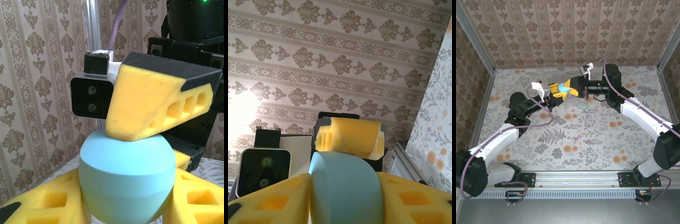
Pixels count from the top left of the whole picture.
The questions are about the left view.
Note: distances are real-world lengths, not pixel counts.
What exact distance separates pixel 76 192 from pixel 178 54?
11.3cm

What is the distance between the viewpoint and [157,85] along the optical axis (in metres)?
0.078

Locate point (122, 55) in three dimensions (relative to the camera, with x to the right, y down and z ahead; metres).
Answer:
(0.046, -0.236, 0.787)

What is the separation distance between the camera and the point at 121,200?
0.061 meters

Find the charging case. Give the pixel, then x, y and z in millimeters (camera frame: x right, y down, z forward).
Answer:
(125, 178), at (4, 21, 60)

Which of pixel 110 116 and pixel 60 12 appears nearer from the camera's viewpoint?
pixel 110 116

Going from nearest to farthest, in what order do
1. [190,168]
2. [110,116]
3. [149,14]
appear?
[110,116] → [190,168] → [149,14]

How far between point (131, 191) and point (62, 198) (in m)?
0.027

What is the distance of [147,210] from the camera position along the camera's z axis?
6.4 centimetres

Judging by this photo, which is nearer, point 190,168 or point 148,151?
point 148,151

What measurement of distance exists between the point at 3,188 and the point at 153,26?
72.7cm

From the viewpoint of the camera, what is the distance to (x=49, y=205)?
0.230ft

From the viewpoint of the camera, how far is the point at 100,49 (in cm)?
82.9

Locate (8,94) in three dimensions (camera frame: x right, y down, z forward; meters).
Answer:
(-0.293, -0.050, 0.546)

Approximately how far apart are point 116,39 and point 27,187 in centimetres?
64.1

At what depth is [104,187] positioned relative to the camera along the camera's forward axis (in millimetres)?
62

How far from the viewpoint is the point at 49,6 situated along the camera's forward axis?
2.065 feet

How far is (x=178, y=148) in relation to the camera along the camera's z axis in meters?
0.137
